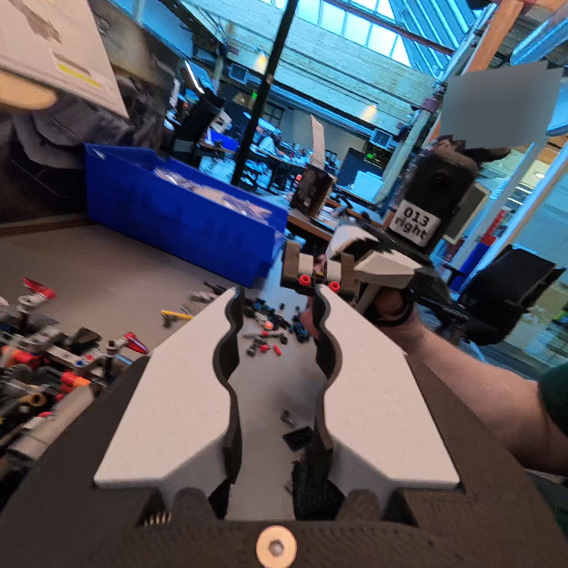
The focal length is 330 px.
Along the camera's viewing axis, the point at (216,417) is 0.07 meters out.
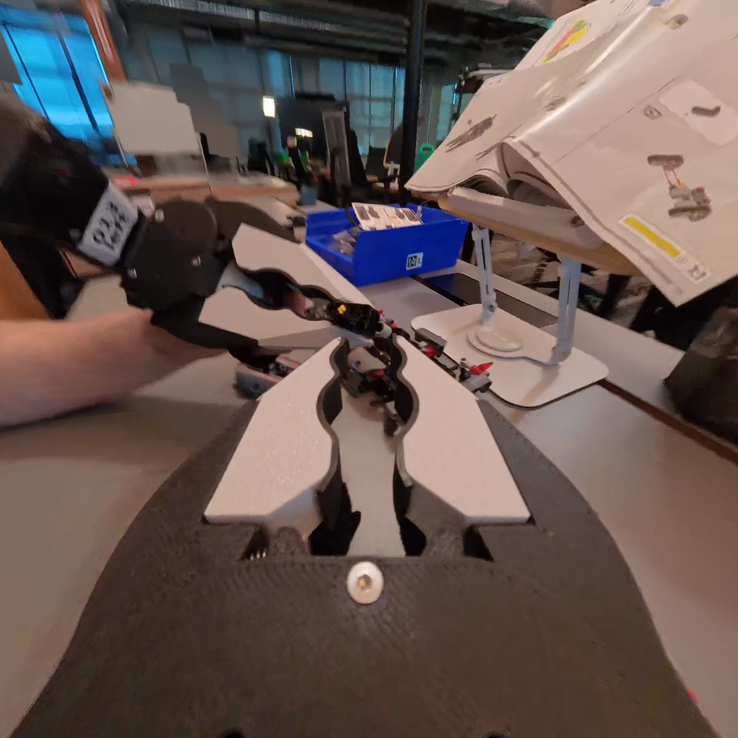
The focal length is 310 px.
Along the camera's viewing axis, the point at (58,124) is 4.28 meters out.
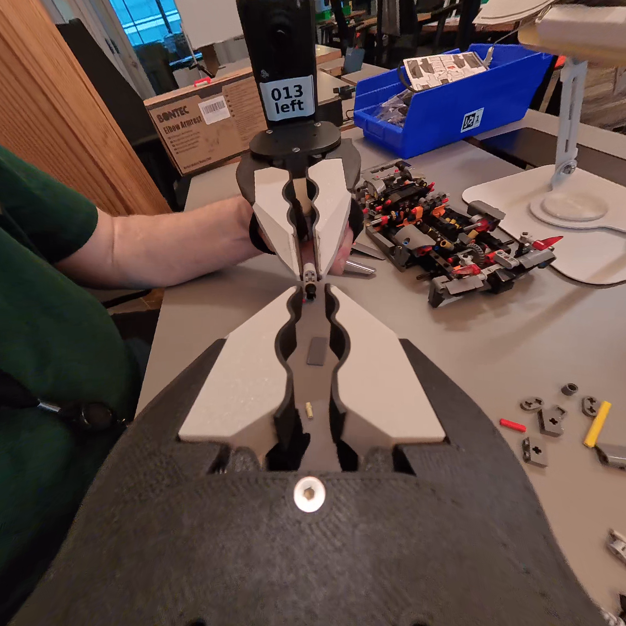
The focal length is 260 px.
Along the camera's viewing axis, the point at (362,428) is 0.07 meters out.
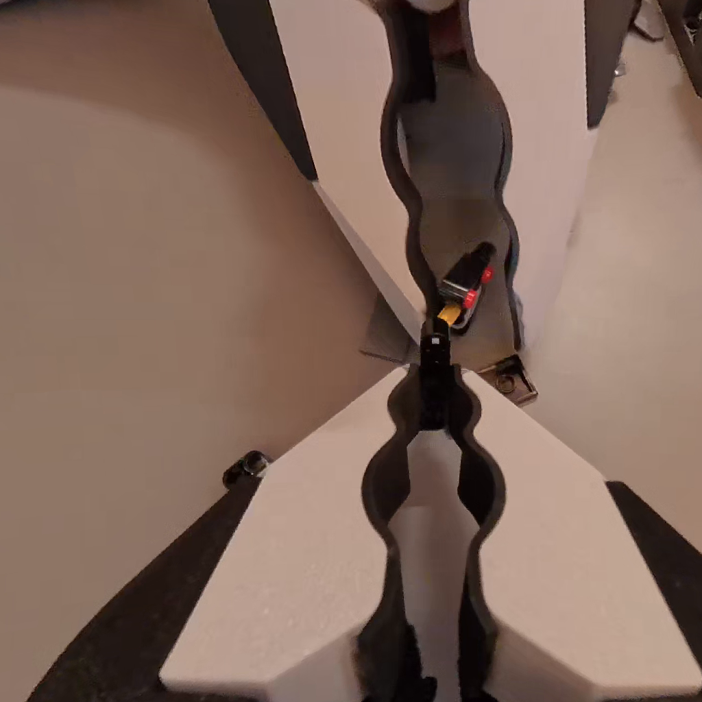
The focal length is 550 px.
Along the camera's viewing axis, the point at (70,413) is 0.21 meters out.
